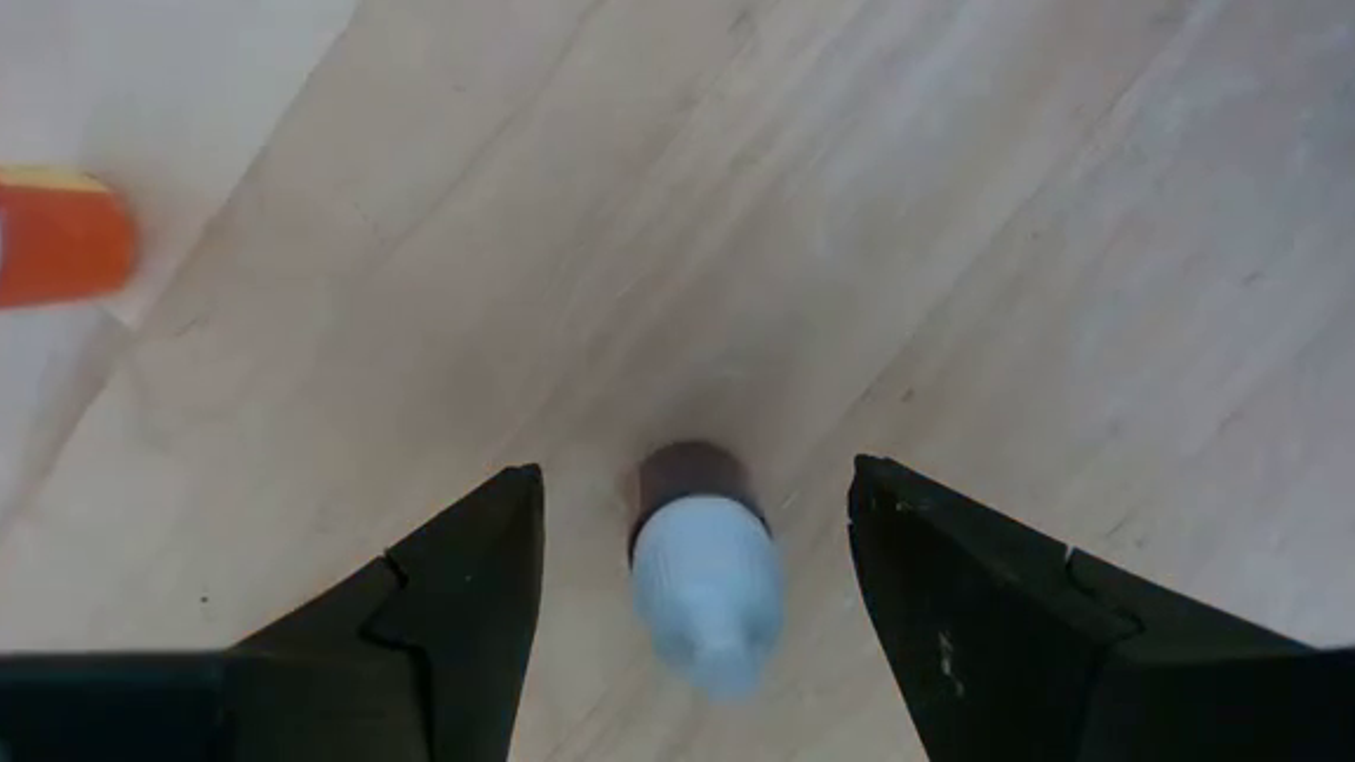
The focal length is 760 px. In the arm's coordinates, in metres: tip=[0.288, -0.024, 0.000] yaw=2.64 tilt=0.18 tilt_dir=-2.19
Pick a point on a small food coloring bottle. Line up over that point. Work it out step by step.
Small food coloring bottle: pixel (702, 563)
Going straight down, the gripper lands at: (690, 480)
Error right in the picture ≈ -0.001 m
Error up in the picture ≈ -0.002 m
Picture right, in the arm's axes = (cos(yaw), sin(yaw)) = (cos(2.64), sin(2.64)) = (-0.877, 0.481)
Picture up, in the arm's axes = (-sin(yaw), cos(yaw)) = (-0.481, -0.877)
Move = error right · picture right + error up · picture up = -0.001 · (-0.877, 0.481) + (-0.002) · (-0.481, -0.877) = (0.002, 0.001) m
Target = tip + move = (0.288, -0.024) + (0.002, 0.001) = (0.290, -0.023) m
Distance to move = √(0.002² + 0.001²) = 0.002 m
Lined up already (within 0.02 m)? 0.002 < 0.02, so yes
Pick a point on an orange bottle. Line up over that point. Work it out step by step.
Orange bottle: pixel (3, 243)
Going straight down, the gripper lands at: (690, 480)
Error right in the picture ≈ -0.084 m
Error up in the picture ≈ 0.035 m
Picture right, in the arm's axes = (cos(yaw), sin(yaw)) = (cos(2.64), sin(2.64)) = (-0.877, 0.481)
Picture up, in the arm's axes = (-sin(yaw), cos(yaw)) = (-0.481, -0.877)
Move = error right · picture right + error up · picture up = -0.084 · (-0.877, 0.481) + 0.035 · (-0.481, -0.877) = (0.057, -0.071) m
Target = tip + move = (0.288, -0.024) + (0.057, -0.071) = (0.345, -0.095) m
Distance to move = √(0.057² + (-0.071)²) = 0.091 m
Lined up already (within 0.02 m)? 0.091 ≥ 0.02, so no
